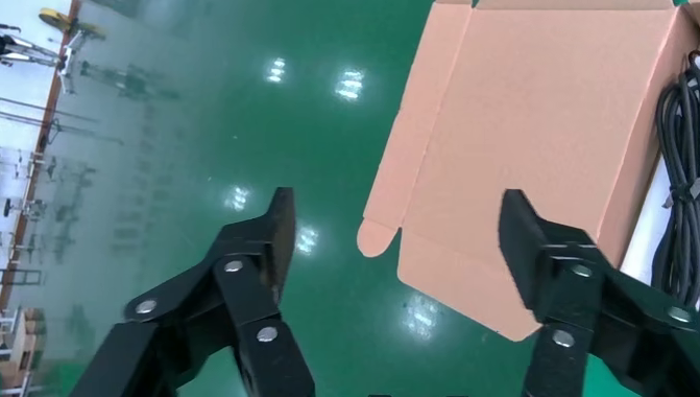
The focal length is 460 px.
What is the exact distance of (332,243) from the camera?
52.7 cm

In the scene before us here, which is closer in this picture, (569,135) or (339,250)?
(569,135)

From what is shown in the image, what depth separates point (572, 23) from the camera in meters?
0.346

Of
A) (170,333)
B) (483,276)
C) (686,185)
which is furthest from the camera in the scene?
(483,276)

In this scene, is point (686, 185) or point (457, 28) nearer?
point (686, 185)

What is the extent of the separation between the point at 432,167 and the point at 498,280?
0.120 meters

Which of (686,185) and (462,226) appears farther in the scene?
(462,226)

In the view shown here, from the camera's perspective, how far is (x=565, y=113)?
0.339m

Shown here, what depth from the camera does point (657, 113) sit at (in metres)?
0.299

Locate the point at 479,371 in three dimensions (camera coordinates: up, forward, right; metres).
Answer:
(-0.149, 0.389, 0.112)

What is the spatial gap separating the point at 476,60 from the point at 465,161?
94 millimetres

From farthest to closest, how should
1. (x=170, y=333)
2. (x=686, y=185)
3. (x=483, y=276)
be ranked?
(x=483, y=276)
(x=686, y=185)
(x=170, y=333)

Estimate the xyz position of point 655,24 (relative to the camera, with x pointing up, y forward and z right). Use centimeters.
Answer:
(12.1, 29.9, 21.2)

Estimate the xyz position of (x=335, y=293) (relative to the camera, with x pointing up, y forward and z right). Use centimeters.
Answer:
(-10.5, 51.2, -1.6)

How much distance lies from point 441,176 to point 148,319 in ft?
1.130

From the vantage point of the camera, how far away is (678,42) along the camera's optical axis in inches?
11.80

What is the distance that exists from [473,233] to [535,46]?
0.165m

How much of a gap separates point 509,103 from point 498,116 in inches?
0.55

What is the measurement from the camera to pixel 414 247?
1.419 ft

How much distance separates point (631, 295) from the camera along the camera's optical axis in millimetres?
106

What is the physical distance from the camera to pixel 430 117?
436 mm

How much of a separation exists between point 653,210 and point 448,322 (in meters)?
0.192

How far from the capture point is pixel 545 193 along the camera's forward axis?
343 mm
